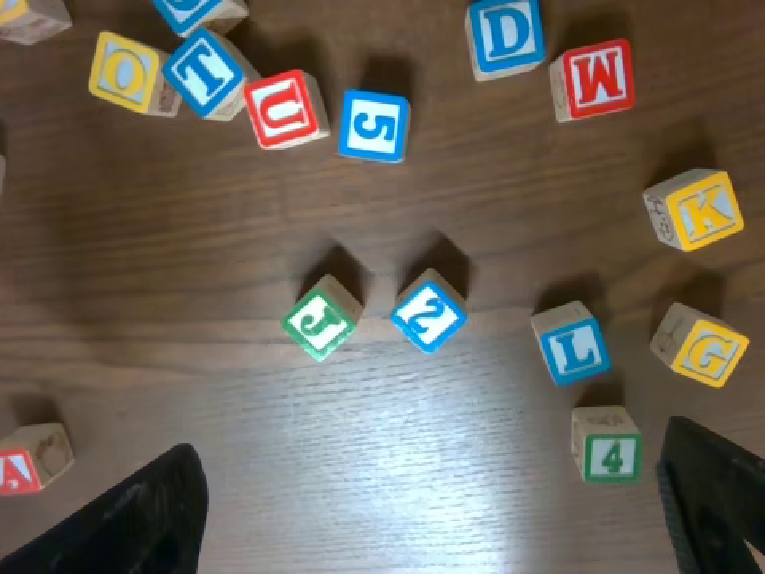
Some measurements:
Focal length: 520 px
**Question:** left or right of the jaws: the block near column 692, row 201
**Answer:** right

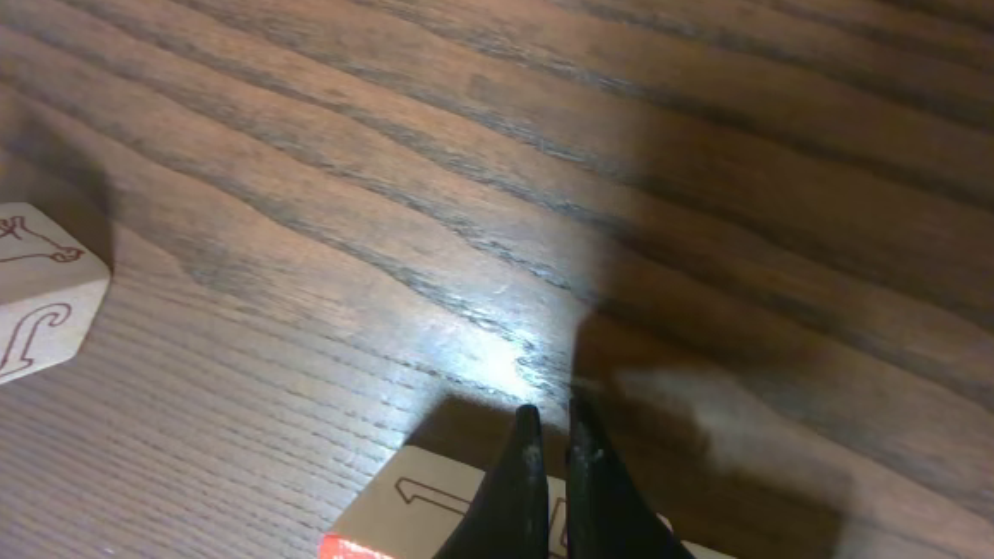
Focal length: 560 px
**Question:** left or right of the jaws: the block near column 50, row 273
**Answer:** left

